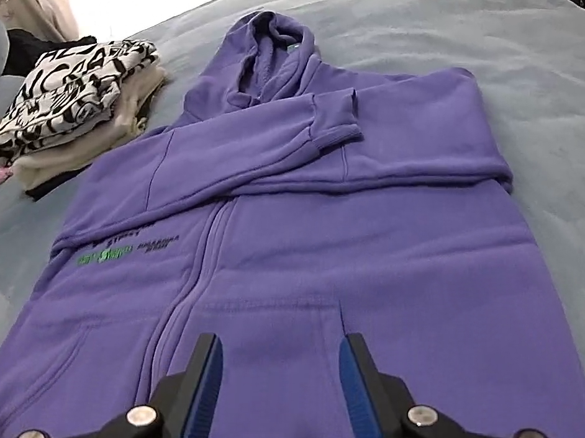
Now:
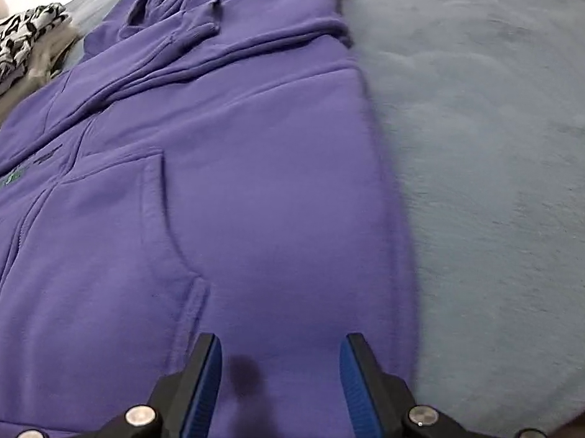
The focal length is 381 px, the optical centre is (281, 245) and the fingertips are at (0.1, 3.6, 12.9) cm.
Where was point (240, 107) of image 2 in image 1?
[426, 271]
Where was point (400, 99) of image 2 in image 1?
[572, 285]
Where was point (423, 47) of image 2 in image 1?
[582, 212]
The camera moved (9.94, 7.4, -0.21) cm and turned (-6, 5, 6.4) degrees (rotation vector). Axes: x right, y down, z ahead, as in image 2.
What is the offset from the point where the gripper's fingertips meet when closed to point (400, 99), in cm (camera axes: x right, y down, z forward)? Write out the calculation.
Match in image 1: (572, 285)
Lens distortion: too large to triangulate
Depth ≈ 21.3 cm
Right of the camera ≈ 7.3 cm
Down from the camera ≈ -9.0 cm
Offset = (right, down, depth) − fingertips = (7.3, -9.0, 21.3) − (0.1, 3.6, 12.9) = (7.2, -12.6, 8.4) cm
Between the fingers? no
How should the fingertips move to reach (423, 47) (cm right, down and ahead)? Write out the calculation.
Match in image 1: (582, 212)
Lens distortion: too large to triangulate
Depth ≈ 23.9 cm
Right of the camera ≈ 10.5 cm
Down from the camera ≈ -14.7 cm
Offset = (right, down, depth) − fingertips = (10.5, -14.7, 23.9) − (0.1, 3.6, 12.9) = (10.4, -18.3, 11.0) cm
Between the fingers? no
